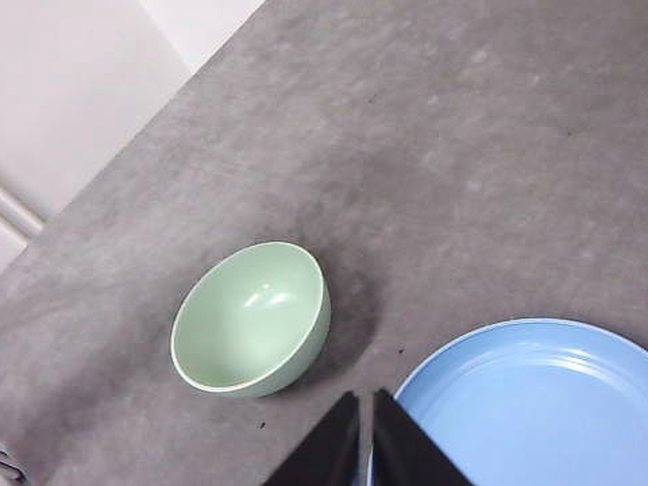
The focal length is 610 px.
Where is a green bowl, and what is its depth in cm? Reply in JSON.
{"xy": [251, 324], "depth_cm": 54.8}
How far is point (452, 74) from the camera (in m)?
0.654
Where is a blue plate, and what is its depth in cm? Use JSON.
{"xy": [570, 425], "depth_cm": 38.4}
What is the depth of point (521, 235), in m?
0.489
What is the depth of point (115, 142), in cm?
149.5
